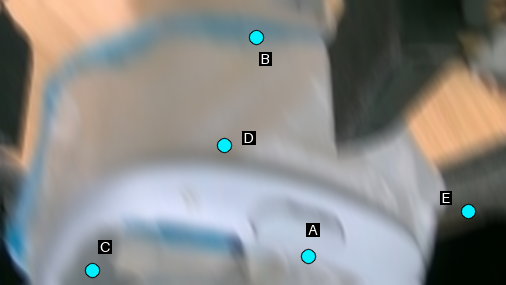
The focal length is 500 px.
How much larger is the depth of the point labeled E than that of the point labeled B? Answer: 139.4 cm
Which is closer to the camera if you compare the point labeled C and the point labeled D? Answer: The point labeled D
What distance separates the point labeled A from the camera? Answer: 22.5 cm
